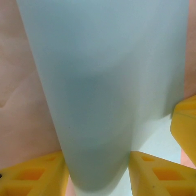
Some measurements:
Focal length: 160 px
- does the sheet at (104,81) fall within 0.9 in of gripper tips
- No.
